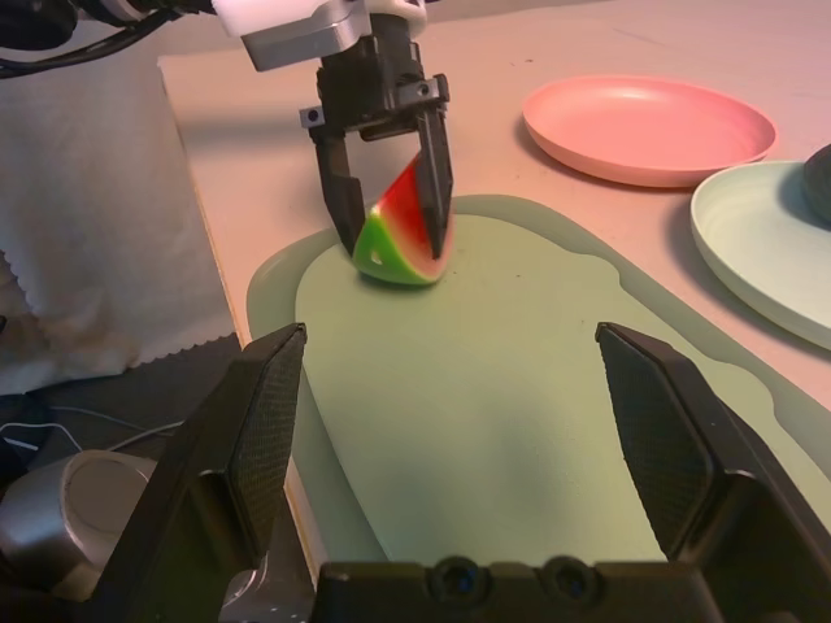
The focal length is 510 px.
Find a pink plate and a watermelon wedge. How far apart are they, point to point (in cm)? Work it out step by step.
Pink plate: at (636, 130), depth ≈ 42.3 cm
Watermelon wedge: at (394, 252), depth ≈ 26.4 cm
Offset in the image plane ≈ 23.2 cm
Depth offset = 42.3 - 26.4 = 15.9 cm
Total distance = √(offset in the image plane² + depth offset²) = √(23.2² + 15.9²) = 28.1 cm
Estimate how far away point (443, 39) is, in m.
0.647
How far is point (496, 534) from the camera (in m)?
0.188
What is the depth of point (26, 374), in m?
1.057
